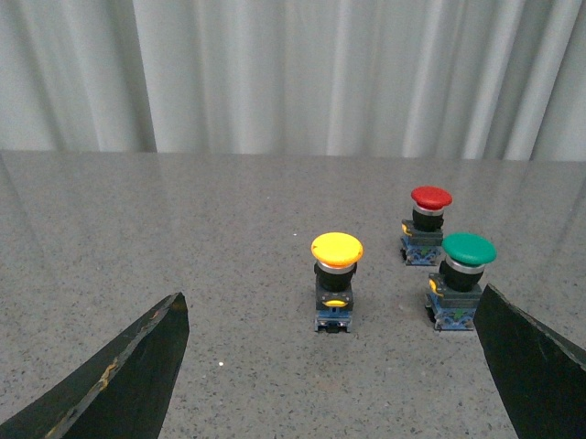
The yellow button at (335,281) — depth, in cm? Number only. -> 27.1
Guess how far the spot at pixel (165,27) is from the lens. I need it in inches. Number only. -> 22.5
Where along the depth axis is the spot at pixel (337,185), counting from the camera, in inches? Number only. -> 22.0
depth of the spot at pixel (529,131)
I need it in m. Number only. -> 0.654
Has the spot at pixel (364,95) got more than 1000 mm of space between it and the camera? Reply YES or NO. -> NO
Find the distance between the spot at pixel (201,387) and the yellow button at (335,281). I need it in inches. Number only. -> 4.7
